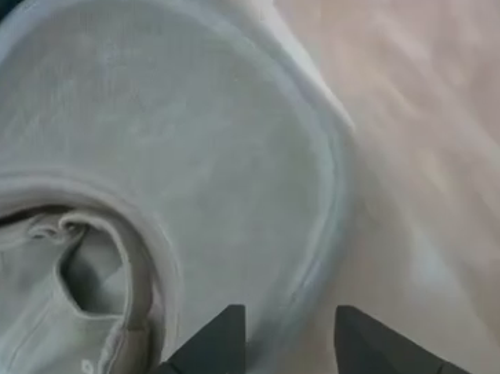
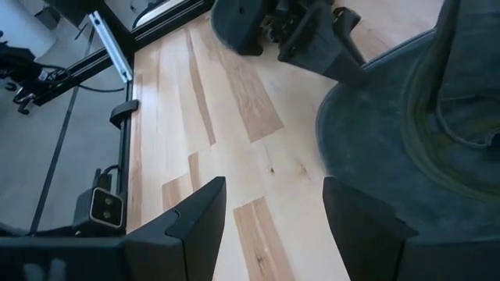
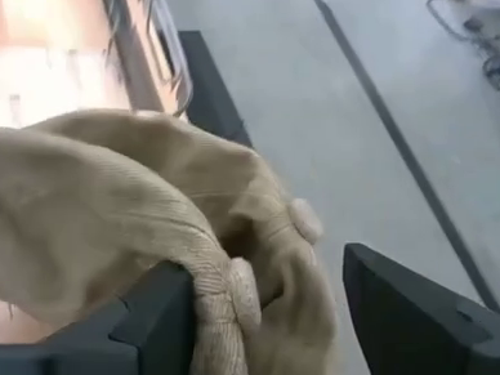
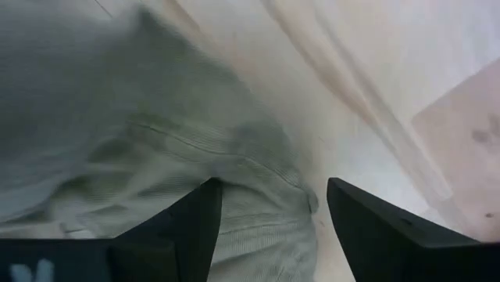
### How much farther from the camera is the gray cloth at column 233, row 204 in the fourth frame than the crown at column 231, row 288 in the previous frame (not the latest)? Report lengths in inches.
1.3 inches

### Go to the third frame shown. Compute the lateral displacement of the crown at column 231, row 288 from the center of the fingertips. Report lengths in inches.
0.4 inches left

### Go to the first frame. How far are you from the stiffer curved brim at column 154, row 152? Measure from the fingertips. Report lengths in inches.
3.4 inches

